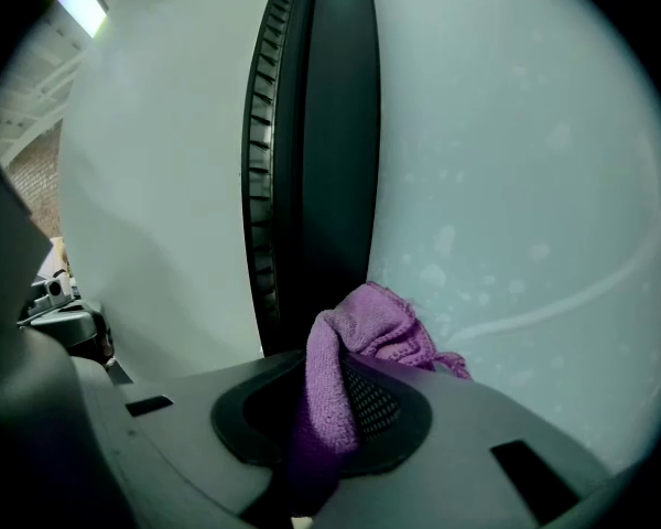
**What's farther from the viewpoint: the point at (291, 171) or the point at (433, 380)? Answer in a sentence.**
Between the point at (291, 171) and the point at (433, 380), the more distant from the lens is the point at (291, 171).

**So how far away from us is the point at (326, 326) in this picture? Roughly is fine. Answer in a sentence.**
From where the picture was taken, the point at (326, 326) is about 10 centimetres away.

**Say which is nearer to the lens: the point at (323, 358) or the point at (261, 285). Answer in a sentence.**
Comparing the point at (323, 358) and the point at (261, 285), the smaller distance from the camera belongs to the point at (323, 358).

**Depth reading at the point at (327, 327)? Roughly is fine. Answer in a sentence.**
The z-distance from the camera to the point at (327, 327) is 10 centimetres.

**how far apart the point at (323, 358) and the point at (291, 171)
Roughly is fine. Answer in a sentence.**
A straight line from the point at (323, 358) to the point at (291, 171) would be 12 centimetres long.

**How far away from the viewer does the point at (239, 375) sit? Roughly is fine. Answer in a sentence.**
The distance from the camera to the point at (239, 375) is 6 centimetres.

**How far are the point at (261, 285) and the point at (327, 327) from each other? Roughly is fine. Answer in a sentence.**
The Euclidean distance from the point at (261, 285) to the point at (327, 327) measures 5 centimetres.

